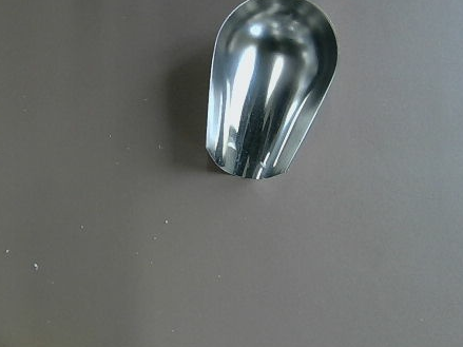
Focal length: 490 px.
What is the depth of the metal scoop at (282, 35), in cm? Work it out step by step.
Real size ≈ 9.1 cm
Opposite edges: (221, 25), (337, 45)
Size in the image = √((337 - 221)² + (45 - 25)²) = 118 px
Depth = focal length × real size / size in the image = 490 × 9.1 / 118 = 37.8 cm
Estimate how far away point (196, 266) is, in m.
0.399
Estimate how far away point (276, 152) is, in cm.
38.9
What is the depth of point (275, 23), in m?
0.394
